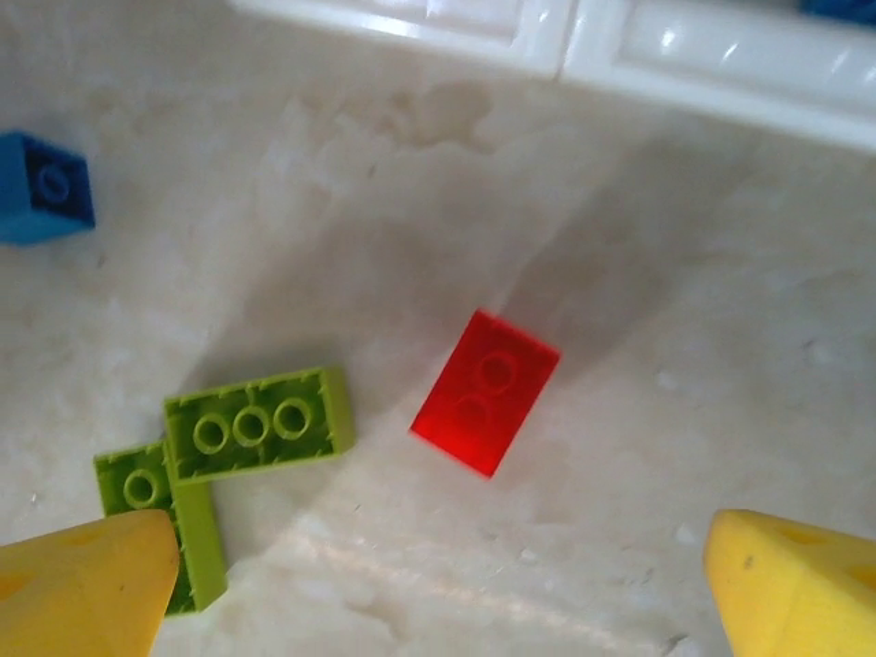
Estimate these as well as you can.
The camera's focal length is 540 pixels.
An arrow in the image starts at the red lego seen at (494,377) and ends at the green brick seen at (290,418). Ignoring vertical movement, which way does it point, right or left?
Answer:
Left
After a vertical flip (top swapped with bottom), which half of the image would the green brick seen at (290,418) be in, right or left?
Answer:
Left
